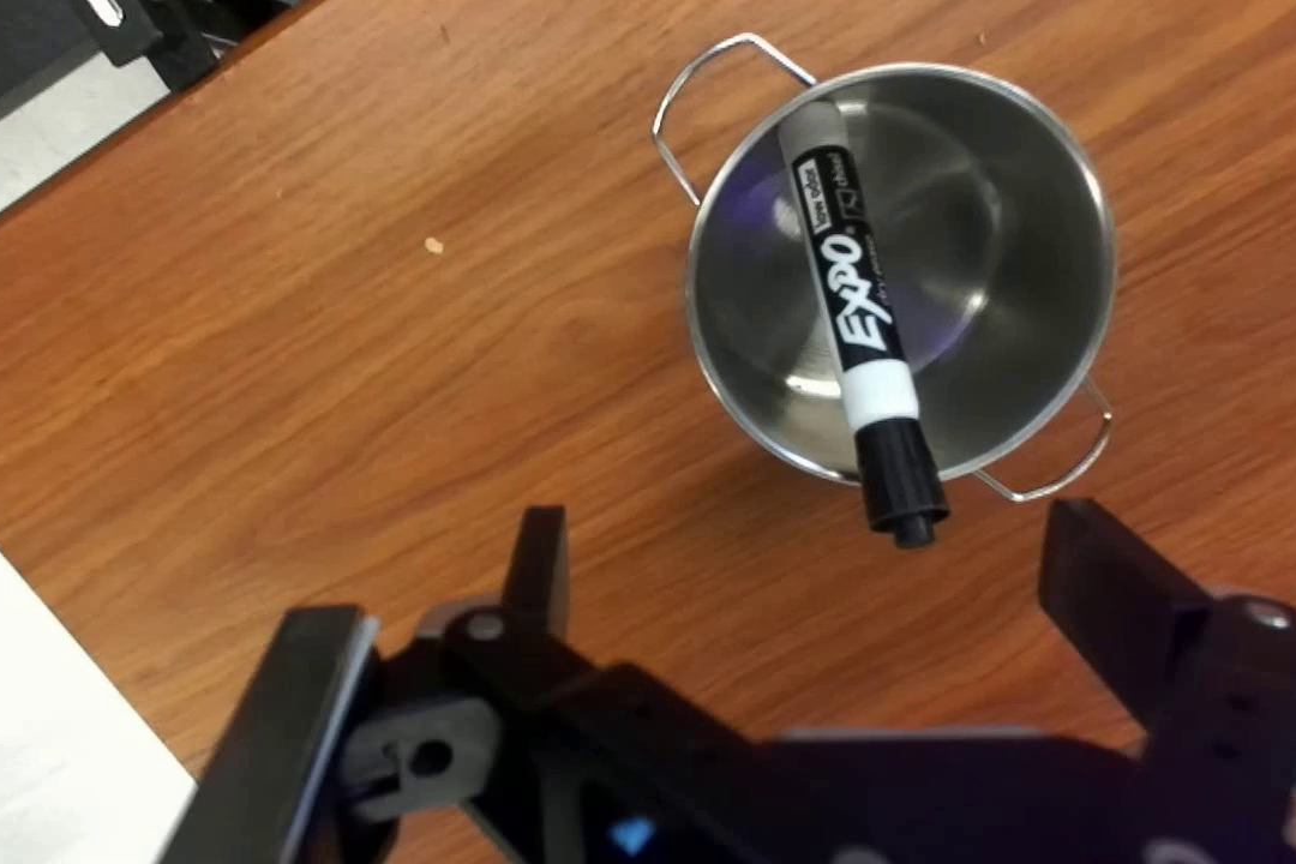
**Horizontally speaking, does the marker near (x=899, y=472) need to move left or right to be in the middle of the image?**
left

**On the screen, to get to the marker near (x=899, y=472), which vertical direction does the small metal cup near (x=989, y=211) need to take?**
down

**Which direction must the small metal cup near (x=989, y=211) be moved, horizontally, to be centred in the photograph?**
left

